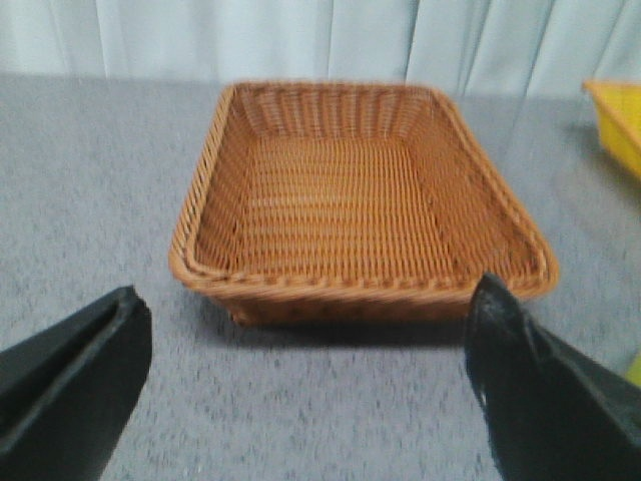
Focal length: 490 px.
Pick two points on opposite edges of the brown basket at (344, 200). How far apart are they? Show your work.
Actual size ≈ 24.1 cm
Opposite edges: (184, 205), (513, 197)
Size in pixels = √((513 − 184)² + (205 − 197)²) = 329 px
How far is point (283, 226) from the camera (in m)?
0.416
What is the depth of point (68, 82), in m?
0.672
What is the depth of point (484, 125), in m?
0.646
